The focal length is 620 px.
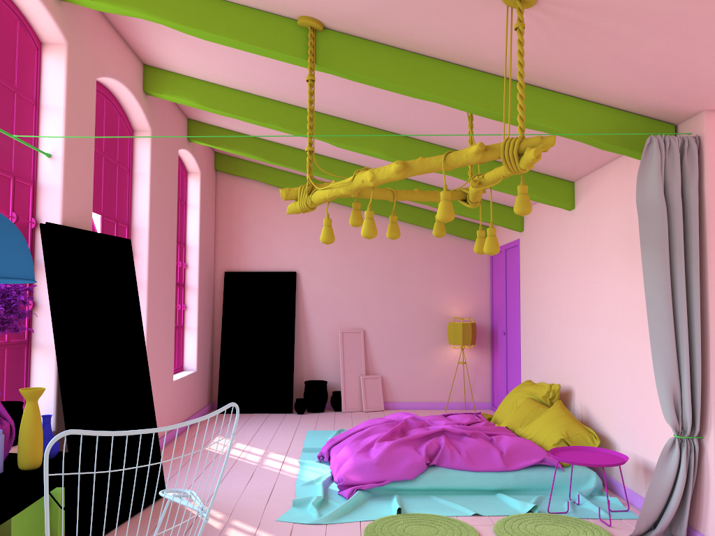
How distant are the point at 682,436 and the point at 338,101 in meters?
4.04

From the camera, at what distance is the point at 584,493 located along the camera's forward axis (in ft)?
17.1

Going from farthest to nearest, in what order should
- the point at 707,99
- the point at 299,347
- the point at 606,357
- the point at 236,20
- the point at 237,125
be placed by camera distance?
the point at 299,347, the point at 237,125, the point at 606,357, the point at 236,20, the point at 707,99

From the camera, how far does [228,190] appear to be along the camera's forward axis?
10075 mm

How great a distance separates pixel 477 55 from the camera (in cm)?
423

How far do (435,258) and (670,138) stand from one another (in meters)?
6.01

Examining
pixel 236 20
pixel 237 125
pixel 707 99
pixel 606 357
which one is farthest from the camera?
pixel 237 125

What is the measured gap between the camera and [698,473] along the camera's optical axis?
4.17 m

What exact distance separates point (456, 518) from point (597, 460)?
1.20 meters

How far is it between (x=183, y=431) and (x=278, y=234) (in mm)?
3509

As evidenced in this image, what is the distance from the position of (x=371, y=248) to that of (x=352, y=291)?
2.47ft

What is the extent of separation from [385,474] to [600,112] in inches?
132

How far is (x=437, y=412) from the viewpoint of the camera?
9.69 m

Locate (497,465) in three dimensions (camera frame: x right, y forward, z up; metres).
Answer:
(1.23, 5.43, -1.67)

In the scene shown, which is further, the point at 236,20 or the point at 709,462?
the point at 236,20

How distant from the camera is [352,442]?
6.06m

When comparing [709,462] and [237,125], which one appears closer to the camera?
[709,462]

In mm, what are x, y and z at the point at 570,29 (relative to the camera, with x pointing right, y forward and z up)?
(1238, 3593, 1425)

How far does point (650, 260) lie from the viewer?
13.8ft

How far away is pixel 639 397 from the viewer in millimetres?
5002

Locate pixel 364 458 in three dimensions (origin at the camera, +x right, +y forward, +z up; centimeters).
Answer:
(6, 546, -161)

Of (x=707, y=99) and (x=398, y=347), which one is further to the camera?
(x=398, y=347)

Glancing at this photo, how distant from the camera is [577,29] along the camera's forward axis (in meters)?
3.58
